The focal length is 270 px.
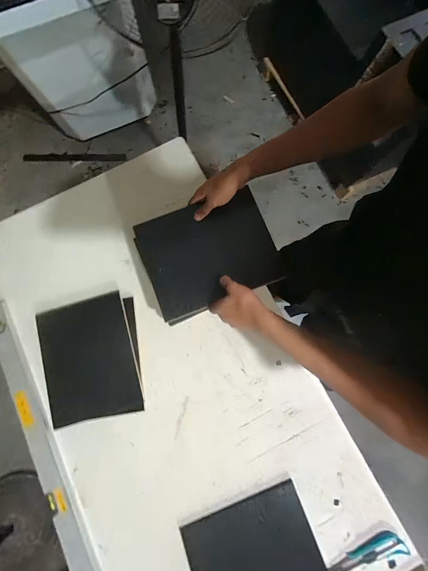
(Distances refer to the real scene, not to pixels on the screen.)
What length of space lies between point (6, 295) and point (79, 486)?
50.0 cm

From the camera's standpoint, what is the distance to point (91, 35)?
37.12 inches

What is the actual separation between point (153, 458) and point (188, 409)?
0.136 metres

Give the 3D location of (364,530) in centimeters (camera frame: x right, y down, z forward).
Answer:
(34.2, 54.3, 71.0)

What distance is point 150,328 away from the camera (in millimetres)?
740

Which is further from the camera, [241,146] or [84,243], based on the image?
[241,146]

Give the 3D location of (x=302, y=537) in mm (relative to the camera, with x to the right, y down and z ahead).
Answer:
(202, 559, 710)

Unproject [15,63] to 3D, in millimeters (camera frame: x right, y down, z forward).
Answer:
(-821, -930, 997)

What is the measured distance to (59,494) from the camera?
2.261 feet

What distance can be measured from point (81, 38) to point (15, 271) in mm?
971

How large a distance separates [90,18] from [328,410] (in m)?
1.486

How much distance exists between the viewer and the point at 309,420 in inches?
28.55

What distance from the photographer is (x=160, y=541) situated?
70.6cm

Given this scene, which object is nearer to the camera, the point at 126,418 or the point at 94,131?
the point at 126,418

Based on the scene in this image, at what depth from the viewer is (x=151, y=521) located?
2.326ft

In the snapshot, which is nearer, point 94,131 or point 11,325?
point 11,325

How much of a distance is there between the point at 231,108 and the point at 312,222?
2.852ft

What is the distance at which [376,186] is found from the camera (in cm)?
150.1

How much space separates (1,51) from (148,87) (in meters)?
0.647

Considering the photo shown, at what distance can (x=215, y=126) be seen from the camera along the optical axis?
153.4 centimetres

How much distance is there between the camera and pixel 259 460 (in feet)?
2.354
